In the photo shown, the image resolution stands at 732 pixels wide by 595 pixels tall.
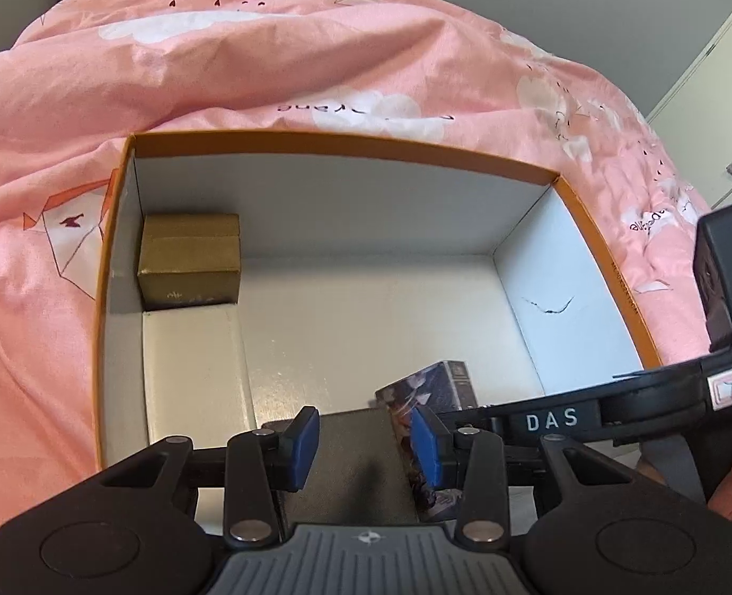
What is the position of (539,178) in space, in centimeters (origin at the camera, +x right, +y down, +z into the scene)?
(13.2, -9.3, 27.3)

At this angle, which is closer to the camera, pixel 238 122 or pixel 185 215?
pixel 185 215

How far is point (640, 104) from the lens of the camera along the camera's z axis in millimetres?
1818

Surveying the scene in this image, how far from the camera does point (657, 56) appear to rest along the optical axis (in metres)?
1.497

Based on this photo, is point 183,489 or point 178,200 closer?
point 183,489

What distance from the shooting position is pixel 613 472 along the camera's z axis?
71 mm

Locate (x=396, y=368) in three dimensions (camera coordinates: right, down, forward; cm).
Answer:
(2.1, 4.9, 27.3)

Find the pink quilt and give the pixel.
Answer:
(261, 73)

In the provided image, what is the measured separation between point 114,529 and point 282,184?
0.673ft

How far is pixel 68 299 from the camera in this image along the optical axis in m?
0.189

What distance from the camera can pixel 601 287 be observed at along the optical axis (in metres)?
0.247

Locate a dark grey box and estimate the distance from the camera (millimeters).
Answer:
(351, 471), 197 millimeters

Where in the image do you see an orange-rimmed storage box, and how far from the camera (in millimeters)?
[346,142], 210 millimeters

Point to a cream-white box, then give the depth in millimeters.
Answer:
[192, 370], 199 millimeters

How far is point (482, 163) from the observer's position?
0.250 m

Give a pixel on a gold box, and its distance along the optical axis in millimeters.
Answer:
(190, 264), 200 millimeters

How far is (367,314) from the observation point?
0.288 metres

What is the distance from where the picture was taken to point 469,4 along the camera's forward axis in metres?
1.448

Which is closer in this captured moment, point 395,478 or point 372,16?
point 395,478

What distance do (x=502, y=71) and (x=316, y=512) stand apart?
0.523 metres

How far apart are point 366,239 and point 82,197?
8.72 inches

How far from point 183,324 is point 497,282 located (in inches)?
10.42
